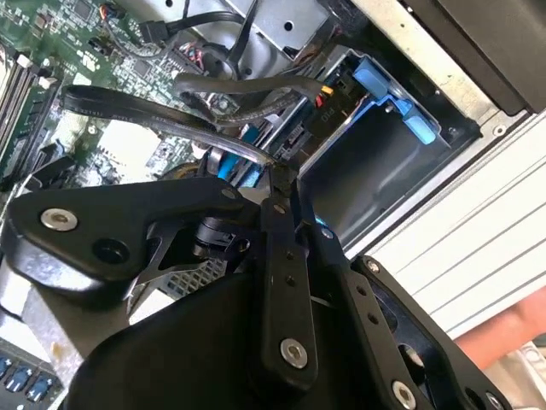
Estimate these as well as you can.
What distance is the point at [61, 166] from the camera at? In metres, please.
0.290 m
depth of the point at [404, 211]
In metres, please.
0.165 m
Roughly how far is the point at [455, 129] from the point at [379, 55] in the actual scene? In metres, please.
0.049 m
Can you tell how far the point at [379, 55] is from the camera? In metres, please.
0.148 m
From where this photo was taken, how far away is the point at [455, 129]? In metres, please.
0.156 m
